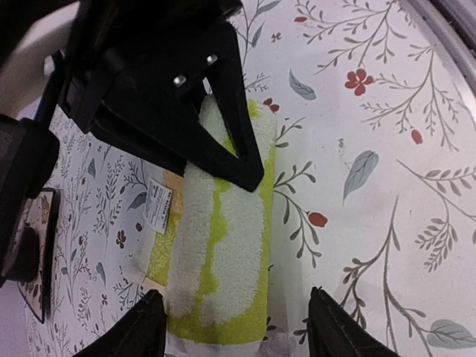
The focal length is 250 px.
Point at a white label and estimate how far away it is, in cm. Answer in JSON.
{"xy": [159, 195], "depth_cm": 17.1}
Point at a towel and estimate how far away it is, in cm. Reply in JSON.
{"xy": [209, 259], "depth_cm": 9.7}
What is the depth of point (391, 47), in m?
0.127
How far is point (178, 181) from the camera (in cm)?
16.4
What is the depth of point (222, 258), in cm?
9.7
